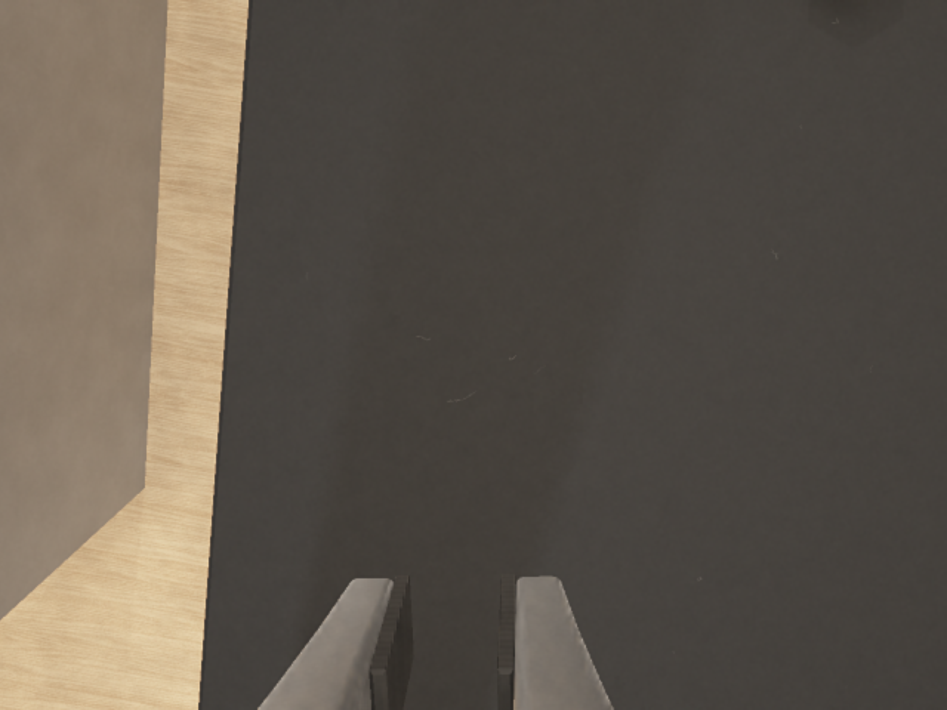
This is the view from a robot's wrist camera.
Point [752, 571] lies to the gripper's right.
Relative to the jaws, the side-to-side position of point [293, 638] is 2.8 in to the left.
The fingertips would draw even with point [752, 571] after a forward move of 6.1 in.
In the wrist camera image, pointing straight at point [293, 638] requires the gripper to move down.
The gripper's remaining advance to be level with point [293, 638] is 6.4 in.
